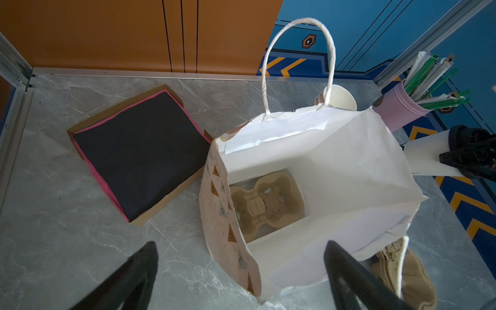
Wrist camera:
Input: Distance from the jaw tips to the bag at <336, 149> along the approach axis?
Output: Roughly 19.2cm ahead of the tips.
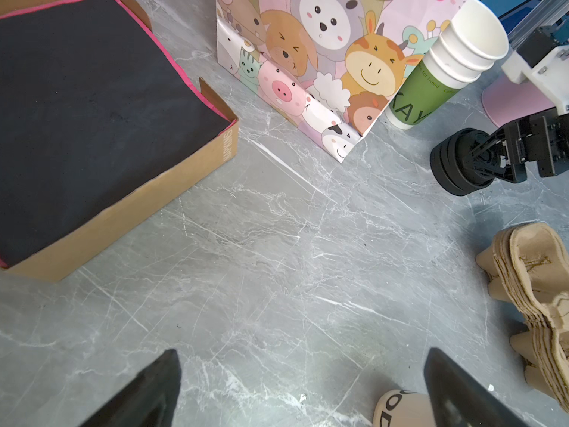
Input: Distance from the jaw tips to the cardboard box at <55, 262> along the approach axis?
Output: Roughly 9.5cm ahead of the tips.
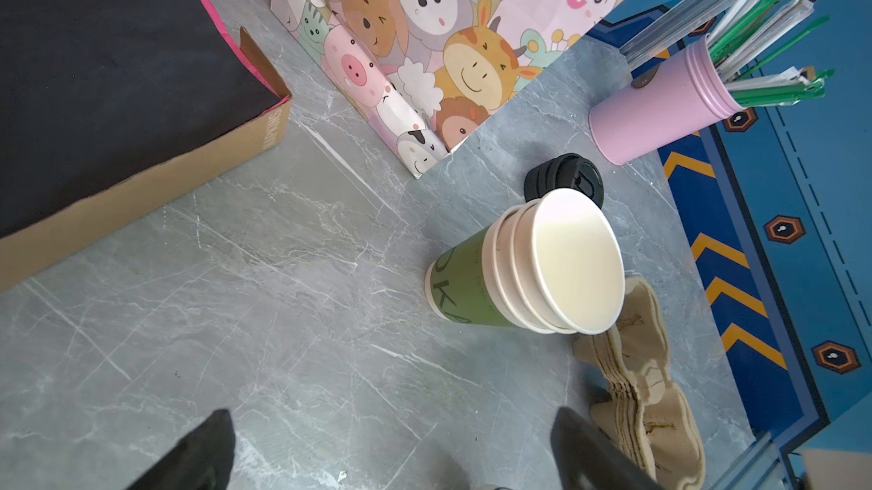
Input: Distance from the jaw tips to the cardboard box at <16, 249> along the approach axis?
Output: Roughly 8.2cm ahead of the tips.
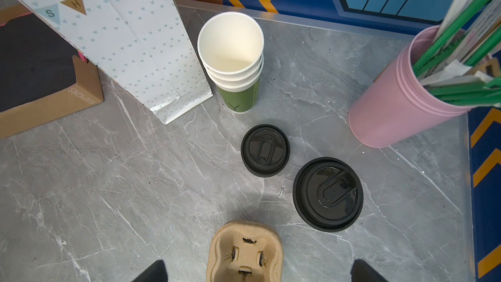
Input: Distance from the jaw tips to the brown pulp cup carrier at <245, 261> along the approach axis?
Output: Roughly 14.3cm ahead of the tips.
